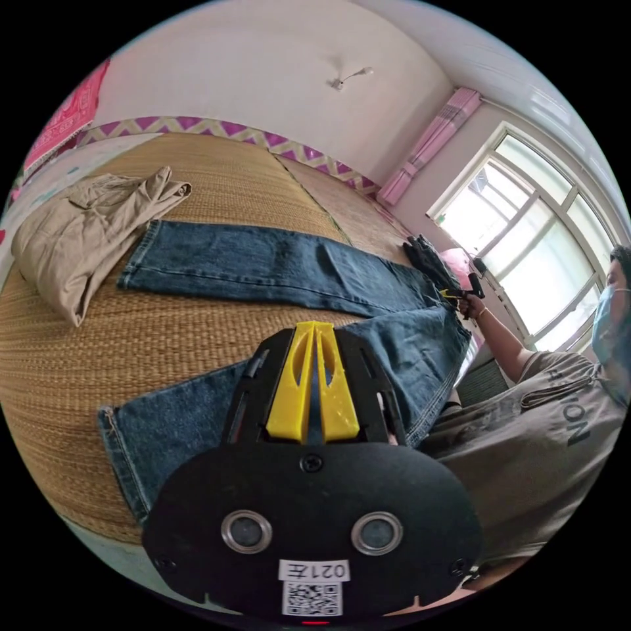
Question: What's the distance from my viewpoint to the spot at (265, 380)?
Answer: Its depth is about 3.1 inches.

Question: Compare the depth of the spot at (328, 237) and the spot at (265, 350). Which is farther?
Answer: It's the spot at (328, 237).

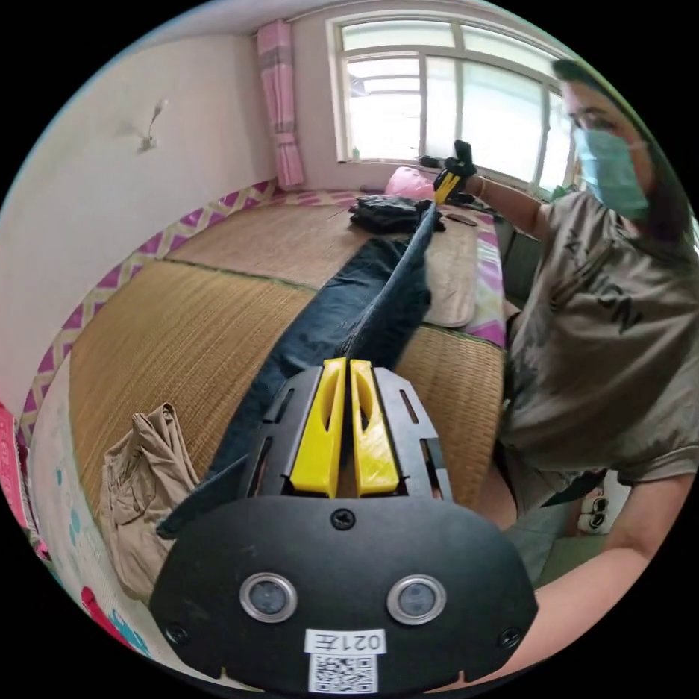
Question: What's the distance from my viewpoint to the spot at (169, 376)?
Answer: Its depth is about 15.6 inches.

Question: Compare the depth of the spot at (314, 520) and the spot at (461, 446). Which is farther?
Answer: It's the spot at (461, 446).

